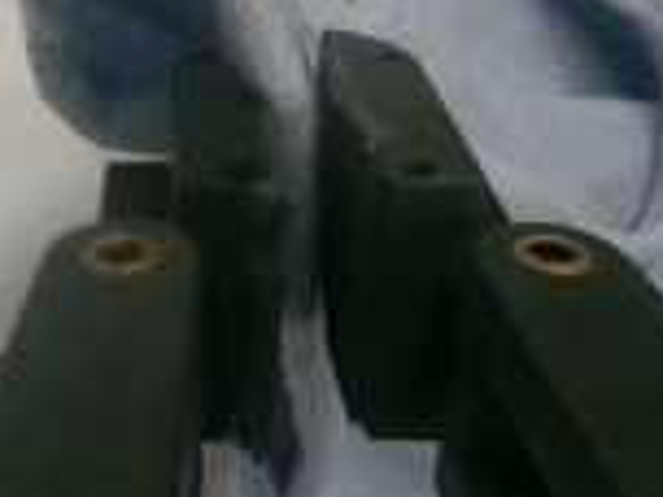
The estimated depth of the spot at (189, 93) from the camera is 4.0 inches.
Measured in 3D, the distance from the spot at (255, 194) to the spot at (290, 124) is 0.8 inches.
The real-world distance between the spot at (111, 324) and the spot at (359, 111) is approximately 1.5 inches.
